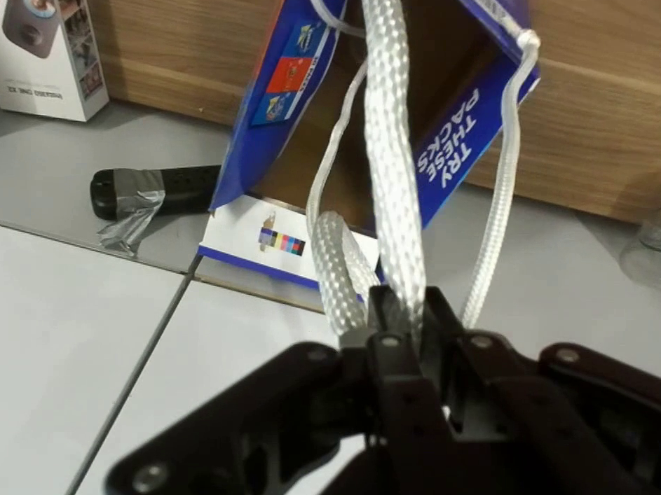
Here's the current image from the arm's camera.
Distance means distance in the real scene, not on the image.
need distance the spot at pixel (469, 456) to the spot at pixel (591, 89)
Roughly is fine.
55 centimetres
need distance the spot at pixel (122, 452) to the spot at pixel (397, 146)
Roughly is fine.
31 centimetres
need distance the spot at pixel (408, 275) to the spot at pixel (200, 313)
Roughly is fine.
33 centimetres
Identify whichever of the spot at pixel (397, 146) and the spot at pixel (469, 456) lies farther from the camera.
the spot at pixel (397, 146)
So how far away from us is the spot at pixel (200, 313) in this picture? Roughly is fine.
46 centimetres
